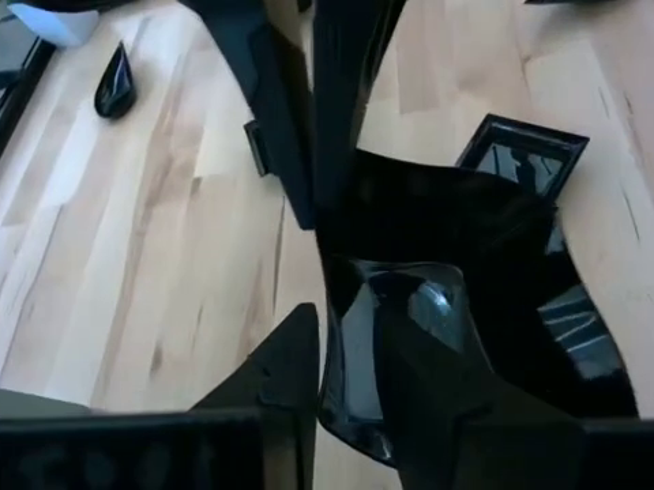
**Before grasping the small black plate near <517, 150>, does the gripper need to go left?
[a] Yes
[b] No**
b

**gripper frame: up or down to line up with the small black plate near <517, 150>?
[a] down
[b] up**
b

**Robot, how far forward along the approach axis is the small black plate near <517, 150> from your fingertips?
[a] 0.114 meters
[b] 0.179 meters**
b

